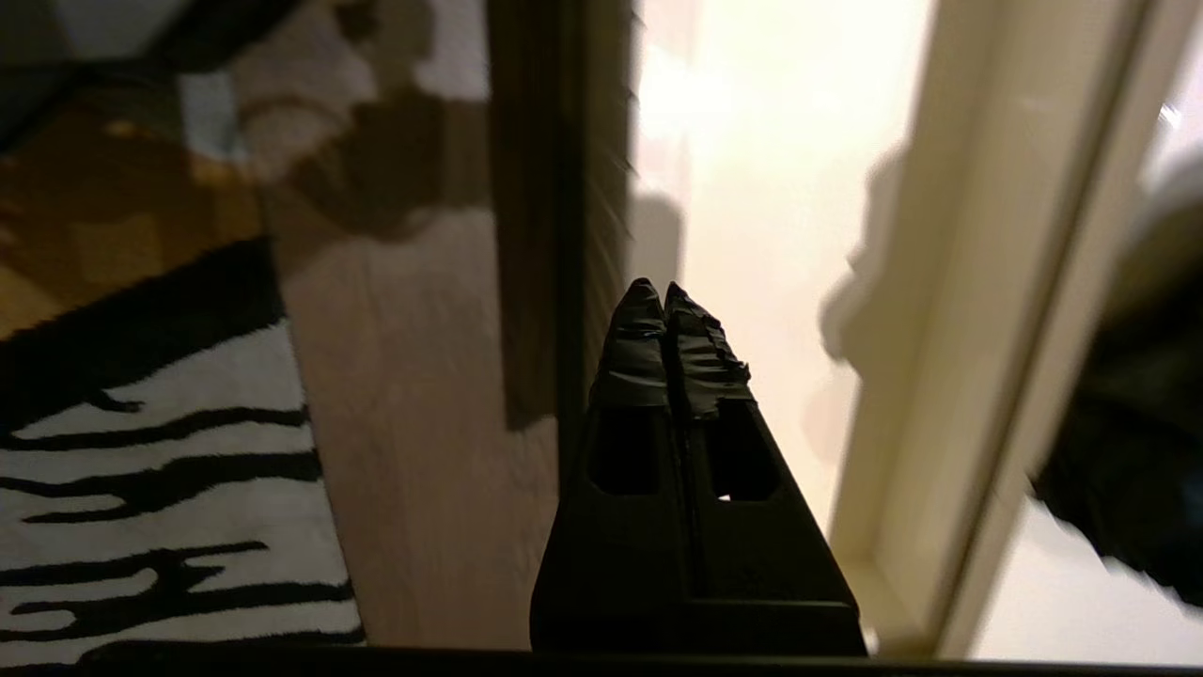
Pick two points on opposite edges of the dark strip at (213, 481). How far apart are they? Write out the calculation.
Physical size: about 27.2 cm
Edges: (62, 498), (320, 470)
Size in pixels = sqrt((320 - 62)^2 + (498 - 470)^2) = 260 px
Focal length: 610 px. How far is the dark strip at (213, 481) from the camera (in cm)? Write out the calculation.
Depth = focal length * physical size / size in pixels = 610 * 27.2 / 260 = 63.8 cm
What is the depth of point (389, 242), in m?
0.604
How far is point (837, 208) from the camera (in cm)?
32.7
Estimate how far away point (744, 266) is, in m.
0.334
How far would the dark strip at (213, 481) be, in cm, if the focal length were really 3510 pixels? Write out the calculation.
Depth = focal length * physical size / size in pixels = 3510 * 27.2 / 260 = 367.2 cm
